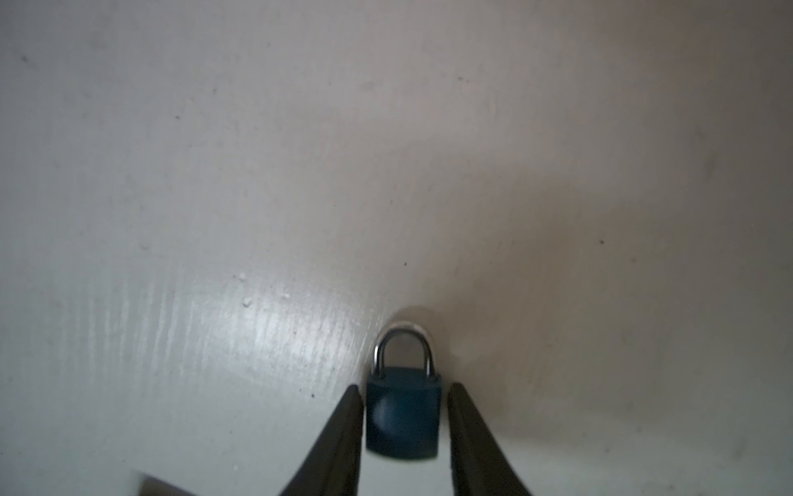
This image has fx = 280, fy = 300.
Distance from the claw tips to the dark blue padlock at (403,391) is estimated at 0.5 in.
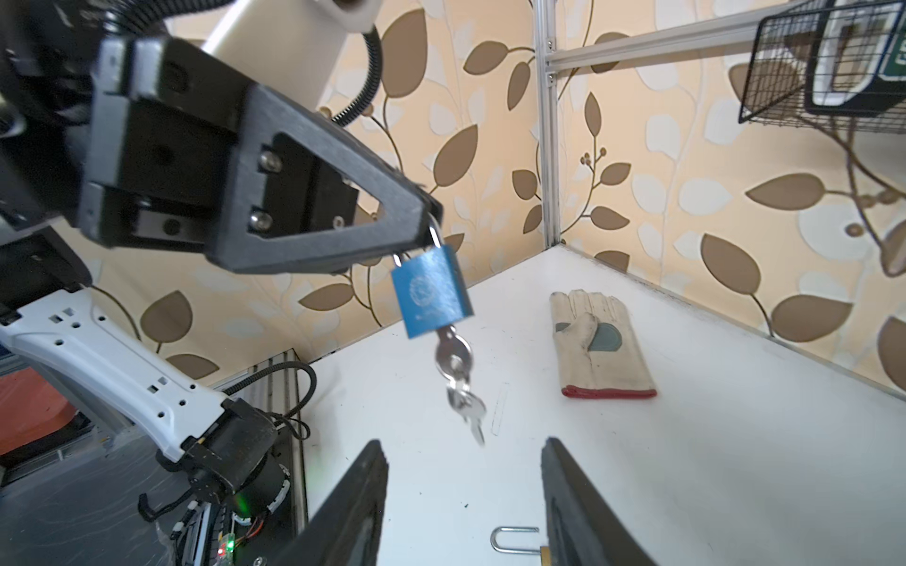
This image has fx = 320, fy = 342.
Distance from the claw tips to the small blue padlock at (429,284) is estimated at 2.0 in.
